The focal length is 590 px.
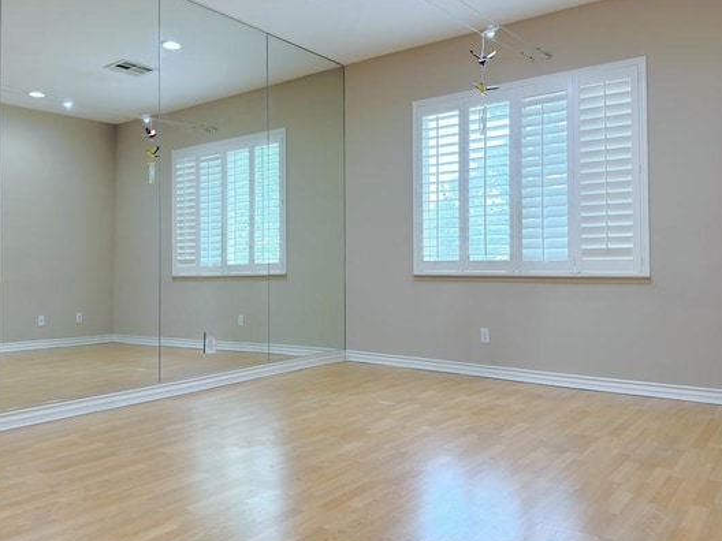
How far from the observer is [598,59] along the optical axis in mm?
4447

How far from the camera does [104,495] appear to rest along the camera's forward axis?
8.06 ft

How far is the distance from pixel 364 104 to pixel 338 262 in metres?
1.60

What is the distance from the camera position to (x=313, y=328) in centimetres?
565

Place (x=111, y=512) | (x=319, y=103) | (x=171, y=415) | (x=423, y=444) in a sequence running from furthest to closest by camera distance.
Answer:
(x=319, y=103), (x=171, y=415), (x=423, y=444), (x=111, y=512)

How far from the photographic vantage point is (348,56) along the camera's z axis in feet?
18.8

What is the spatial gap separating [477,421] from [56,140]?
3.30m

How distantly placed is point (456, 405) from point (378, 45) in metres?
3.32

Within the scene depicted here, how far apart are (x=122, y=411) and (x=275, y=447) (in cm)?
141

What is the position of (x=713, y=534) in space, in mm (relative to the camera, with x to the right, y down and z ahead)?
(1216, 913, 2087)

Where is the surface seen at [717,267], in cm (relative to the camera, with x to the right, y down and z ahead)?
(240, -2, 401)

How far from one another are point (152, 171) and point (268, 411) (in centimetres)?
202

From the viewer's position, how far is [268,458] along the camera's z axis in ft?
9.63

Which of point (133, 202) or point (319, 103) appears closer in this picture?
point (133, 202)

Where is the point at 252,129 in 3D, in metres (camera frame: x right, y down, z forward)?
(-0.94, -1.23, 5.11)

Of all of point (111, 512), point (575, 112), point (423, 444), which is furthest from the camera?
point (575, 112)

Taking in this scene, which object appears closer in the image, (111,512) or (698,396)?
(111,512)

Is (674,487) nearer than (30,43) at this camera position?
Yes

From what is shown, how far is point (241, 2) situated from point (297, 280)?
241cm

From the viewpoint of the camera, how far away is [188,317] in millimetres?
4681

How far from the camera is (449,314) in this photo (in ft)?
17.3

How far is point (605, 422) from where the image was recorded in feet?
11.7

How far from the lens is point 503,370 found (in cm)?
496
